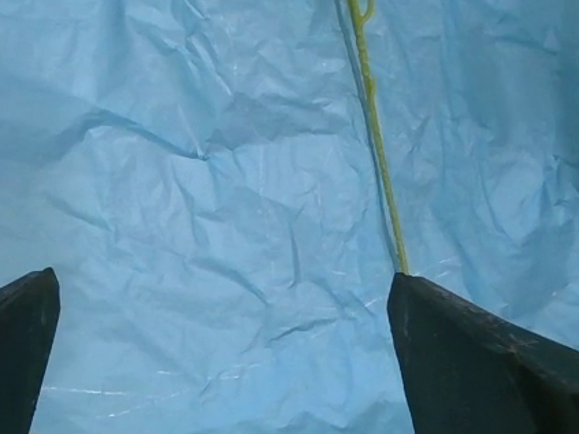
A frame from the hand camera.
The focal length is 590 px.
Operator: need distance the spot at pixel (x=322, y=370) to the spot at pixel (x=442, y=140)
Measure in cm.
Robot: 19.4 cm.
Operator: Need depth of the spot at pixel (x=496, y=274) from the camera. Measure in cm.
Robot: 47.2 cm.
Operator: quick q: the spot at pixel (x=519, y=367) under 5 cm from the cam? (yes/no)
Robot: No.
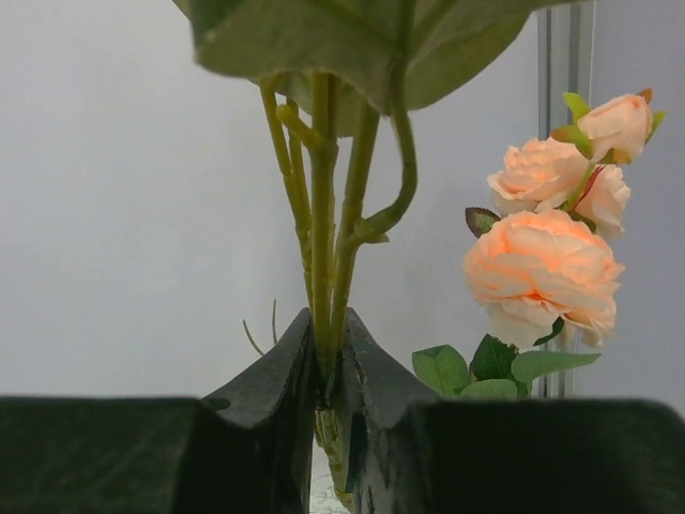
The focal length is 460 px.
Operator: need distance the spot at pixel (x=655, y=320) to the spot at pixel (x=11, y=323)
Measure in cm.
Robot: 58.0 cm.
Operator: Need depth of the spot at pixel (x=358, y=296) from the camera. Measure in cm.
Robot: 48.5 cm.
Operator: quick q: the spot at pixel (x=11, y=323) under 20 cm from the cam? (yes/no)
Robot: No.
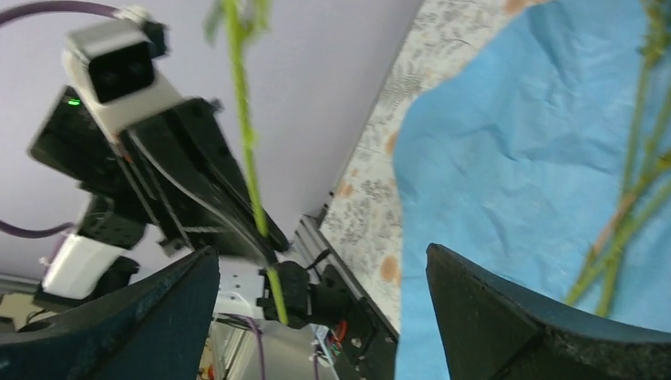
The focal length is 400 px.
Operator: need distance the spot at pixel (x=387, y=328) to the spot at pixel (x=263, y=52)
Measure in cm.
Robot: 55.4 cm.
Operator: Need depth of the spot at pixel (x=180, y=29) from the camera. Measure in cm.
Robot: 70.5 cm.
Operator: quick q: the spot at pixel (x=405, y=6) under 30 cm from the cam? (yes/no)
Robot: No.
